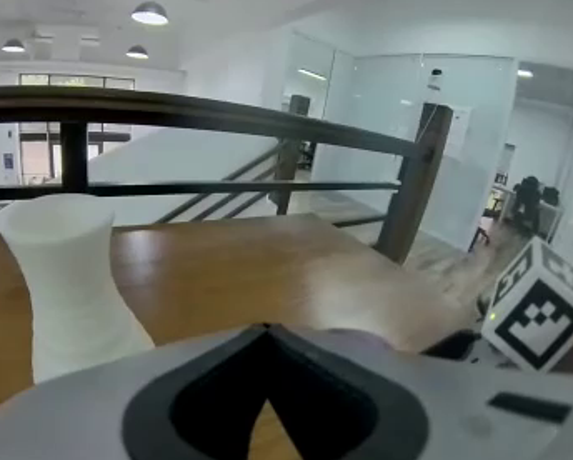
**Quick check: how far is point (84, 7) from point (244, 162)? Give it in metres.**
4.89

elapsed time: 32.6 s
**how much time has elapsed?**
32.6 seconds

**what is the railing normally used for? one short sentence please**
it keeps people from falling over the edge and gives them something to hold.

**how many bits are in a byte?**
eight bits

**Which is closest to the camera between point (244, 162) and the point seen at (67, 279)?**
point seen at (67, 279)

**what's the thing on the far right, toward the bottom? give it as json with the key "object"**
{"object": "cube with black and white marker patterns"}

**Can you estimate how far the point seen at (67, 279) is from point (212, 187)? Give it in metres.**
0.60

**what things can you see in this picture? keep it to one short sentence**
there's a white object with a narrow middle, a wooden surface, a dark railing, a cube with black and white markers, glass walls and some ceiling lamps.

